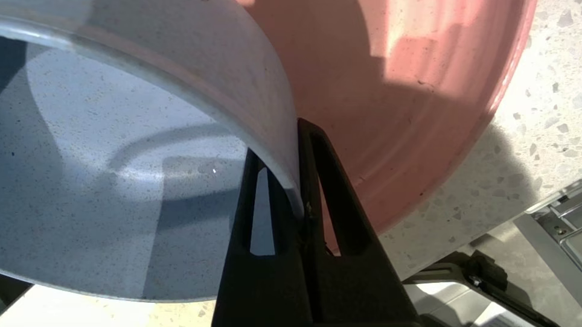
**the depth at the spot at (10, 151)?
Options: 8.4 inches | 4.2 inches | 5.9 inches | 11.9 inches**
5.9 inches

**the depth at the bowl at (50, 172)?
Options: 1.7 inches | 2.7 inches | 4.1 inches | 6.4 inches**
6.4 inches

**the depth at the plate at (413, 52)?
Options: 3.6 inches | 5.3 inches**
5.3 inches

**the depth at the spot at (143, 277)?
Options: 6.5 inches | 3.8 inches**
6.5 inches

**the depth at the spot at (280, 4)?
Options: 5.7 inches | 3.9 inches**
5.7 inches

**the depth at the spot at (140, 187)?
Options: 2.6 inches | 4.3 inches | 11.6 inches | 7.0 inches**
7.0 inches

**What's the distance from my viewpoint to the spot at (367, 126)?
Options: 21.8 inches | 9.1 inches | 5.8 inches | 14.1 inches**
5.8 inches

